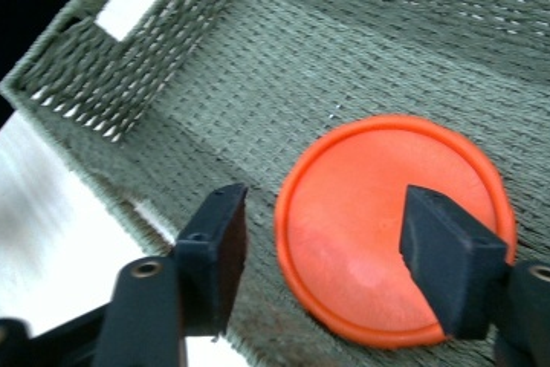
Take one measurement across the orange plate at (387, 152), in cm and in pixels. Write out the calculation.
Actual span ≈ 14.7 cm
Opposite edges: (313, 315), (466, 140)
Apparent span = sqrt((466 - 313)^2 + (315 - 140)^2) = 232 px
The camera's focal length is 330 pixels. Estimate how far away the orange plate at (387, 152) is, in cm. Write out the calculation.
Depth = focal length * actual span / apparent span = 330 * 14.7 / 232 = 20.9 cm
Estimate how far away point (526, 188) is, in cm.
21.0
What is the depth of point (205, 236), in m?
0.072
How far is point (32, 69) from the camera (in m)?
0.264
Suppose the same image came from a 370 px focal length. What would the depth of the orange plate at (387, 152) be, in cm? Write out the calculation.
Depth = focal length * actual span / apparent span = 370 * 14.7 / 232 = 23.4 cm
